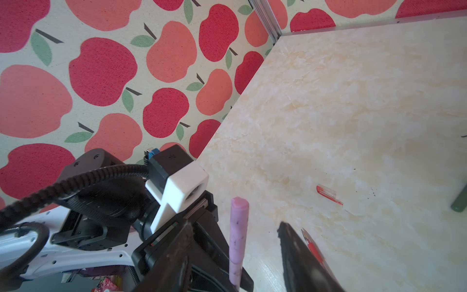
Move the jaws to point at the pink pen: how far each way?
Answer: 0.3 cm to the right; 0.1 cm up
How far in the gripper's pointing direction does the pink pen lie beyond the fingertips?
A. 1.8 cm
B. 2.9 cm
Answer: A.
